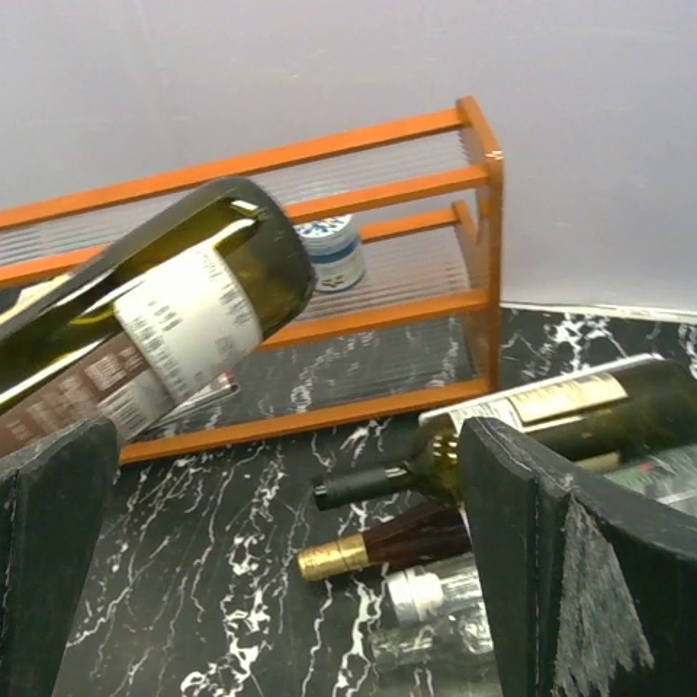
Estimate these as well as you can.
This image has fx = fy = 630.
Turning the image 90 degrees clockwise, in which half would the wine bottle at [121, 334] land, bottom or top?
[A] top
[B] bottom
[A]
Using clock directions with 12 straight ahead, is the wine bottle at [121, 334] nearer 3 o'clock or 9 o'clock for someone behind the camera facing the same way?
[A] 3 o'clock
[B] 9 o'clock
[B]
